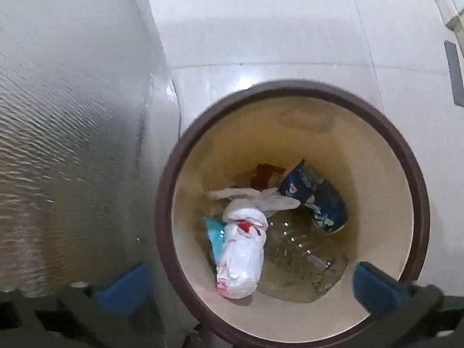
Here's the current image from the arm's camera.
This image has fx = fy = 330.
The way the teal wrapper @ 214,236 must go, vertically in the frame, to land at the silver quilted panel @ 10,89 is up.
Against the silver quilted panel @ 10,89, in depth from the camera, the teal wrapper @ 214,236 is farther.
Carrying the teal wrapper @ 214,236 to the silver quilted panel @ 10,89 means a horizontal move to the left in the frame.
The answer for where the silver quilted panel @ 10,89 is vertically in the image relative to the crushed blue can @ 317,199 is up.
